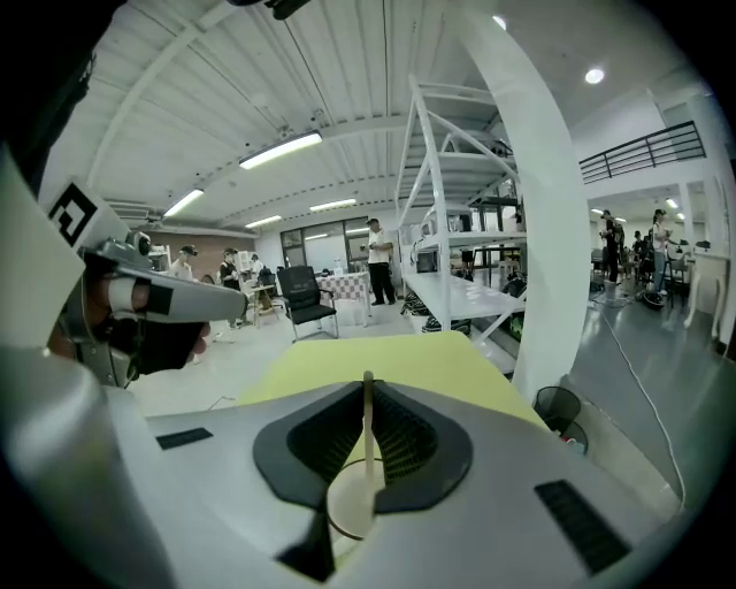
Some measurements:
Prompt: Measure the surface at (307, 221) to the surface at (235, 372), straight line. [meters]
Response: 4.306 m

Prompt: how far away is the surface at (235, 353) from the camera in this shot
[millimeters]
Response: 2043 mm

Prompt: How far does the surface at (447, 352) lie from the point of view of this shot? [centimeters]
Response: 46.2 cm

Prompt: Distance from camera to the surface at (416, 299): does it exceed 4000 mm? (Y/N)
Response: N

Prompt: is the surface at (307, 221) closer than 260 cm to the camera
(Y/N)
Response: N

